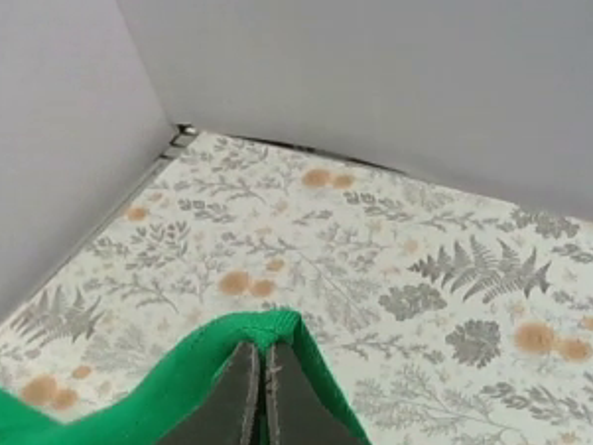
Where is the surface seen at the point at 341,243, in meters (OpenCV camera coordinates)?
(0.055, 0.026, 0.959)

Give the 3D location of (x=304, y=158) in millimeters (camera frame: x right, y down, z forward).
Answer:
(10, -89, 1098)

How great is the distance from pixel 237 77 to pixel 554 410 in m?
0.625

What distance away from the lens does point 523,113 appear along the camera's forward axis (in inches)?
34.48

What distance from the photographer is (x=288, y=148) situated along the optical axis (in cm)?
112.8

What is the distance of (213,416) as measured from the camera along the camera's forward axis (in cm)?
10.2

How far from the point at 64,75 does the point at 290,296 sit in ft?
1.456

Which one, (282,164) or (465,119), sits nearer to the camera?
(465,119)

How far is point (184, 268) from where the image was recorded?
38.84 inches

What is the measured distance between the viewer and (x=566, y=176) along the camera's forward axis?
35.39 inches

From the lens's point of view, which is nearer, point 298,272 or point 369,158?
point 298,272

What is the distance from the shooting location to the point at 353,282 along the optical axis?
90.5 centimetres

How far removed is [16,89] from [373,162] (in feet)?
1.578

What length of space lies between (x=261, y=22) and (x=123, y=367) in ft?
1.534

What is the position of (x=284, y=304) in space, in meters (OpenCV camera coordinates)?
(-0.014, 0.096, 0.906)

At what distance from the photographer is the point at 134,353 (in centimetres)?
90.1

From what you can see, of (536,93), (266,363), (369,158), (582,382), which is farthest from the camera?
(369,158)

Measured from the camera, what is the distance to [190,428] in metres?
0.097

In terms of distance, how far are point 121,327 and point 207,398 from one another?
33.75 inches

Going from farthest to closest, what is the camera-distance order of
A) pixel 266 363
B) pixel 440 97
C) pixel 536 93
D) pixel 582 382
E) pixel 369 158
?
pixel 369 158, pixel 440 97, pixel 536 93, pixel 582 382, pixel 266 363

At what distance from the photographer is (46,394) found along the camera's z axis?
88.5 centimetres

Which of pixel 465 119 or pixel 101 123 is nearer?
pixel 465 119

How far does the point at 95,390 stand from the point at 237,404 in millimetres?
817
